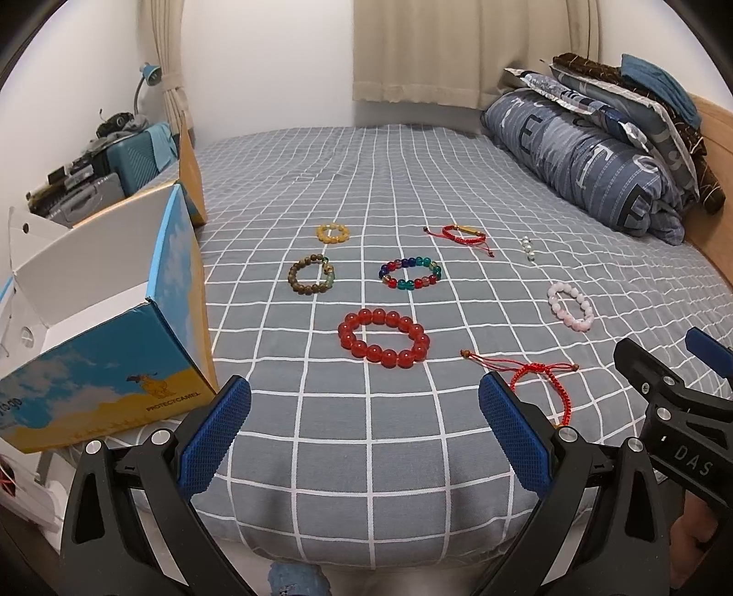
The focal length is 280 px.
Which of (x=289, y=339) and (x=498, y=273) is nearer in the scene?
(x=289, y=339)

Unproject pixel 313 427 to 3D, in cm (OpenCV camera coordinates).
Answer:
(-3.6, 8.8, 18.2)

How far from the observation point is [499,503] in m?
0.13

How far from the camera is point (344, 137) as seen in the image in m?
1.00

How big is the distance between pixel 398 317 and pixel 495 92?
48.72 inches

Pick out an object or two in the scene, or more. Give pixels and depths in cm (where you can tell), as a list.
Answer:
- grey checked bed (367,459): 16.4 cm
- multicolour bead bracelet (410,273)
- brown bead bracelet (312,274)
- pink bead bracelet (571,306)
- red bead bracelet (384,338)
- gold bar (467,229): 41.7 cm

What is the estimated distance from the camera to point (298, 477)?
15.6cm

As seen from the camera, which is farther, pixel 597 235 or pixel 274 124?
pixel 274 124

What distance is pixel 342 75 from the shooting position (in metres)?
0.94

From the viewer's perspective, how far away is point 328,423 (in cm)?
18.4

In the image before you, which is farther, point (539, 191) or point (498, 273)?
point (539, 191)

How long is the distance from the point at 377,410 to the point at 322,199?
18.34 inches

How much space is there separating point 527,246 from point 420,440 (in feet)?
1.13

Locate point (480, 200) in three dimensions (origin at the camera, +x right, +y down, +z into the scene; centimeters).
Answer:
(25.7, -22.3, 56.0)

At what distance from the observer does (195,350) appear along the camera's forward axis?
18.3cm

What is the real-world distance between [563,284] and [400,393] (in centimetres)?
26.8

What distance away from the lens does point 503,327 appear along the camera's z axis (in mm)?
259

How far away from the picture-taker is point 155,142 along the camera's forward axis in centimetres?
84.5
